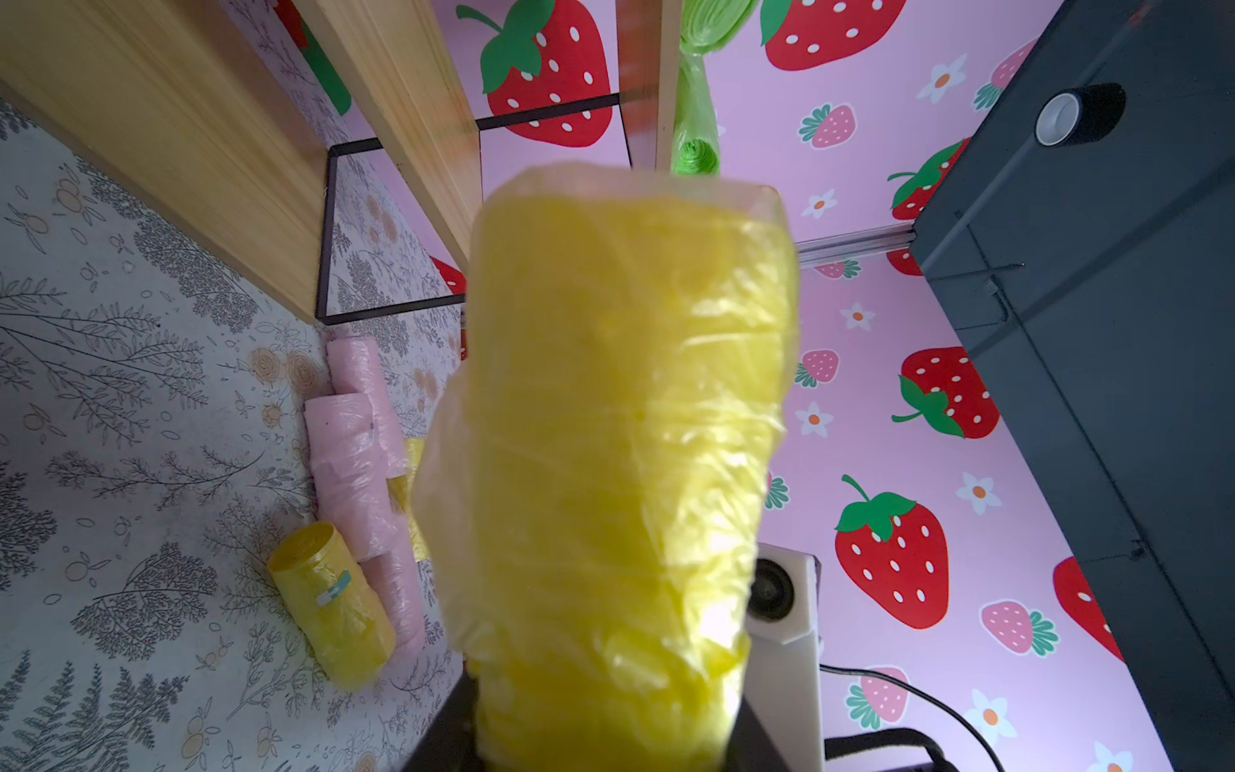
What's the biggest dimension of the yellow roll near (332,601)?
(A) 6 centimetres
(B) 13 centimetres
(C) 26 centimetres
(B)

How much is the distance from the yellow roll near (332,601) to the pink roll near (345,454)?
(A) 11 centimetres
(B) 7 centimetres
(A)

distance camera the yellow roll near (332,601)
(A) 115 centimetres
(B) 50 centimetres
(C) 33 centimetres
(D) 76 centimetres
(C)

